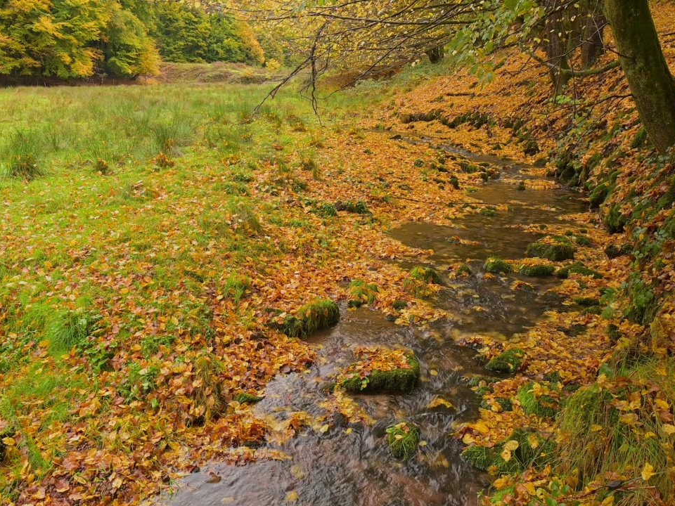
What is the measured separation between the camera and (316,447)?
4.01m

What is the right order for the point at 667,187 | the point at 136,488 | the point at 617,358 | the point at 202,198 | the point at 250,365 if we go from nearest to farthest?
the point at 136,488, the point at 617,358, the point at 250,365, the point at 667,187, the point at 202,198

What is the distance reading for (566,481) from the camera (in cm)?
323

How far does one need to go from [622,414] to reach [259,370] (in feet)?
11.4

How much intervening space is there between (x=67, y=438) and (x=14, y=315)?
6.54ft

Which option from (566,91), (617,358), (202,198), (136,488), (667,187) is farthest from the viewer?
(566,91)

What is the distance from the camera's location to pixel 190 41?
4798cm

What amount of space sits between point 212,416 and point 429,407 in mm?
2246

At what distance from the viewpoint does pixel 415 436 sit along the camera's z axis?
4.06 m

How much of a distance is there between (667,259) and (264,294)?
5.18 metres

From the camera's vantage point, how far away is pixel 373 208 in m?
9.74

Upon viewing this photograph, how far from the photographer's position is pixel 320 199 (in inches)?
376

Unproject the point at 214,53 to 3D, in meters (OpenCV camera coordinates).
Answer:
(-14.76, -23.93, 49.53)

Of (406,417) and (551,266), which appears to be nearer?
(406,417)

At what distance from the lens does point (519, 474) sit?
351 cm

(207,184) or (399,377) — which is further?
(207,184)

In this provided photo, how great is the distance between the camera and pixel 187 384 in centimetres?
441

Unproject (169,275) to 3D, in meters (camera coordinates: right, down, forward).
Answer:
(-2.39, 0.31, 5.83)

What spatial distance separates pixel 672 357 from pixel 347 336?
3.29 m

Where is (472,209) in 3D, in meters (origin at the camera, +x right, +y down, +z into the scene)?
(3.08, -0.99, 9.86)

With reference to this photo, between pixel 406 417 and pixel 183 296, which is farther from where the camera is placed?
pixel 183 296

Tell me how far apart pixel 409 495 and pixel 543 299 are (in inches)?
149

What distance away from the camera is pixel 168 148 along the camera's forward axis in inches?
423
